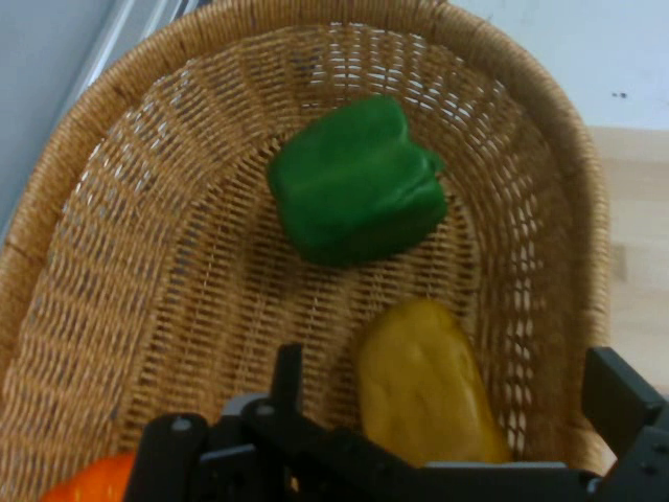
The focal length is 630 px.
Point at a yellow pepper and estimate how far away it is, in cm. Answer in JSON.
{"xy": [423, 388], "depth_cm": 28.1}
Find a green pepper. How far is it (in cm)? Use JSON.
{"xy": [355, 192], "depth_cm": 29.2}
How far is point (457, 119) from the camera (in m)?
0.343
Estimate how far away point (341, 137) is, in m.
0.300
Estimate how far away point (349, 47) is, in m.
0.350
